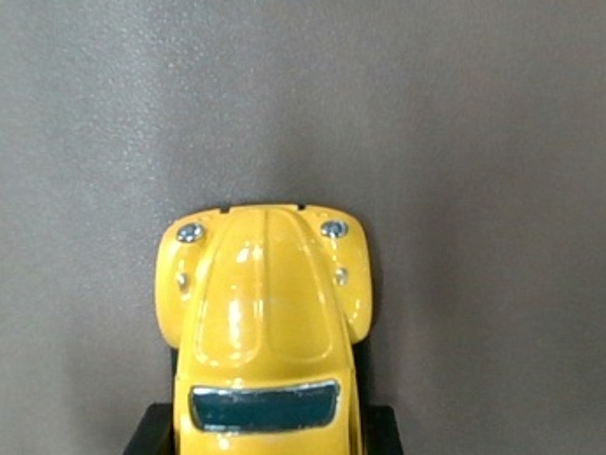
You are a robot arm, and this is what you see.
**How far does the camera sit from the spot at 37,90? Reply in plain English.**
Its depth is about 15.6 centimeters.

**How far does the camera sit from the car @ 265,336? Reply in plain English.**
Its depth is about 13.5 centimeters.

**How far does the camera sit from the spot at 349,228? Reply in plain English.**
Its depth is about 14.9 centimeters.

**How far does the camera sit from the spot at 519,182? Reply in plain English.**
Its depth is about 15.9 centimeters.

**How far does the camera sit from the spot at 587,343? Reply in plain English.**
Its depth is about 16.3 centimeters.

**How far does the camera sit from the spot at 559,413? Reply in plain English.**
Its depth is about 16.5 centimeters.

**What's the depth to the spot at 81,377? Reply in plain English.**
Roughly 16.4 centimeters from the viewpoint.

